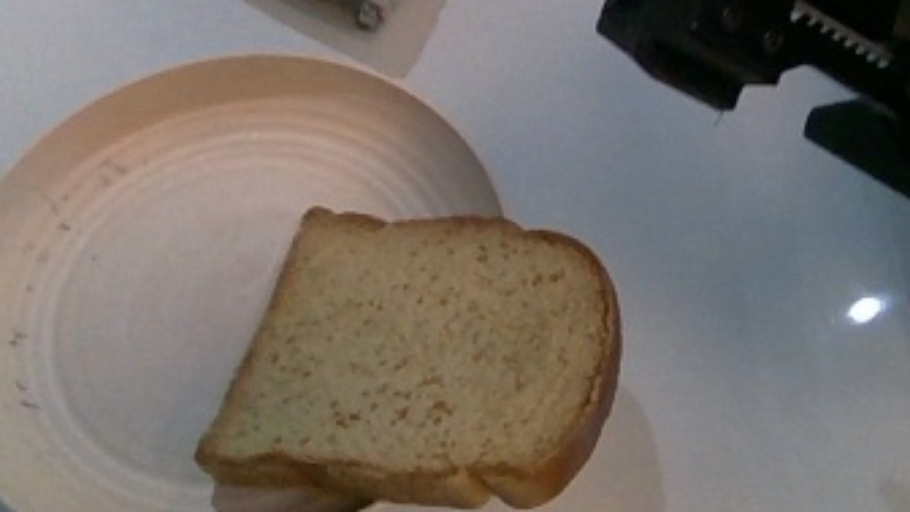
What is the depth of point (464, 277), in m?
0.40
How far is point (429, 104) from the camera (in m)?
0.49
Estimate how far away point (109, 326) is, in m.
0.43
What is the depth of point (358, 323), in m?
0.40
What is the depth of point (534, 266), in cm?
39.1
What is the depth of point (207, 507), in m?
0.39
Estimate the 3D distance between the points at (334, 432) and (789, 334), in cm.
20.8
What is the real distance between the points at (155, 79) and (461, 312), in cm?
22.7
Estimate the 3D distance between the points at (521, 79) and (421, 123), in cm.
6.7
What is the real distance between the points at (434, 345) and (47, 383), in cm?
15.8
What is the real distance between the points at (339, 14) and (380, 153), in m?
0.09
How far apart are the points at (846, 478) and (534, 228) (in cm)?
15.2
